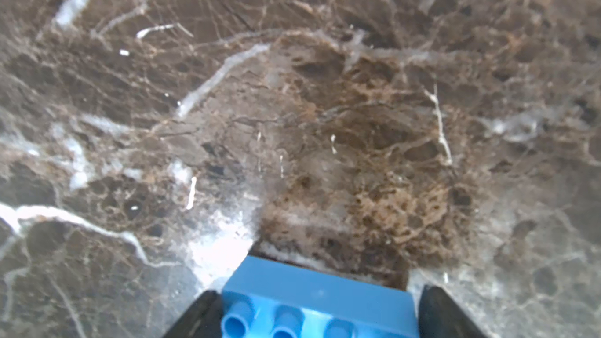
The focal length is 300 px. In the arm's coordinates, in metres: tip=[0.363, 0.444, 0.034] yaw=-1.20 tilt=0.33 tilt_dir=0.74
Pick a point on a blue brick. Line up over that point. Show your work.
Blue brick: pixel (320, 336)
Going straight down, the gripper lands at: (325, 304)
Offset right in the picture: about -0.002 m
Offset up in the picture: about -0.007 m
Picture right, in the arm's axes = (cos(yaw), sin(yaw)) = (cos(-1.20), sin(-1.20)) = (0.362, -0.932)
Picture up, in the arm's axes = (-sin(yaw), cos(yaw)) = (0.932, 0.362)
Move = offset right * picture right + offset up * picture up = -0.002 * (0.362, -0.932) + (-0.007) * (0.932, 0.362) = (-0.007, -0.001) m
Target = tip + move = (0.363, 0.444) + (-0.007, -0.001) = (0.356, 0.443) m
Distance to move = sqrt((-0.007)^2 + (-0.001)^2) = 0.007 m
Lined up already (within 0.02 m)? 0.007 < 0.02, so yes
